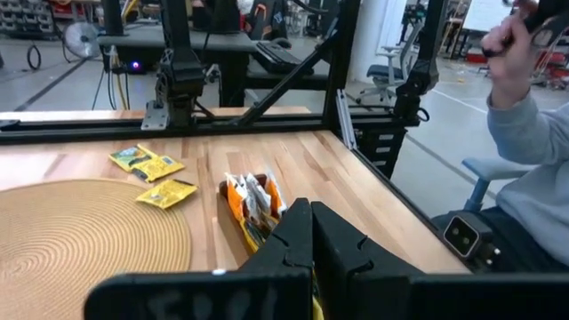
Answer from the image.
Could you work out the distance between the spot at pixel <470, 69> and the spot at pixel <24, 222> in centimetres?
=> The segment joining the spot at pixel <470, 69> and the spot at pixel <24, 222> has a length of 594.2cm.
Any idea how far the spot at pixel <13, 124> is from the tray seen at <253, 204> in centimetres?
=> The actual distance between the spot at pixel <13, 124> and the tray seen at <253, 204> is close to 57.4cm.
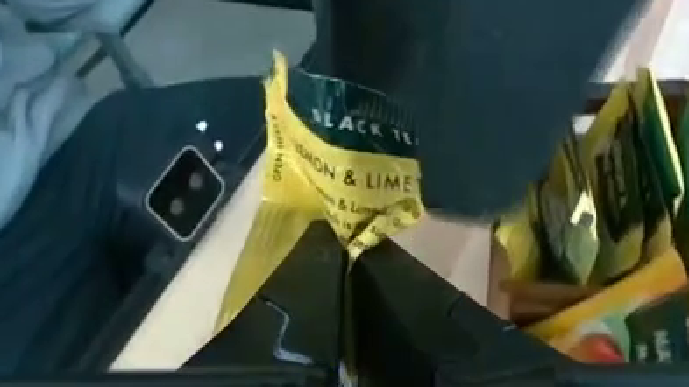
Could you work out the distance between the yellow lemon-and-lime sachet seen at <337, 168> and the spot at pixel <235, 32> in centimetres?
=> The segment joining the yellow lemon-and-lime sachet seen at <337, 168> and the spot at pixel <235, 32> has a length of 204.4cm.
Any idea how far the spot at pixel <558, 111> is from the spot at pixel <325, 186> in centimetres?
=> The actual distance between the spot at pixel <558, 111> and the spot at pixel <325, 186> is close to 4.5cm.
